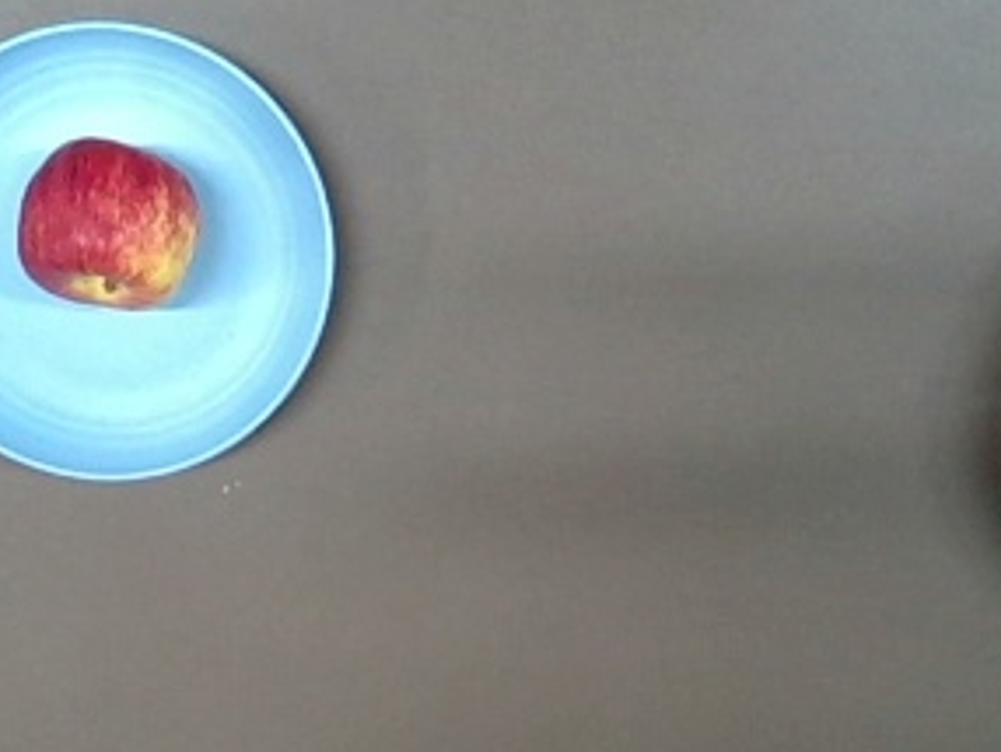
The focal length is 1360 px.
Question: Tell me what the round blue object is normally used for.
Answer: It is a plate, normally used for serving or holding food.

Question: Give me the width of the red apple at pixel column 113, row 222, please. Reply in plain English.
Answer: To fit around the red apple at pixel column 113, row 222, the fingers should spread 2.8 inches.

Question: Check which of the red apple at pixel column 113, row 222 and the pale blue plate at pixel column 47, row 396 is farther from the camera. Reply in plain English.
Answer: Comparing how far the red apple at pixel column 113, row 222 and the pale blue plate at pixel column 47, row 396 are from the camera, the farther is the pale blue plate.

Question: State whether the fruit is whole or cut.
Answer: It looks whole.

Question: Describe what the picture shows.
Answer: A red and yellow apple sits on a light blue plate at the left of a plain grey-brown surface, with a dark blurry shape at the right edge.

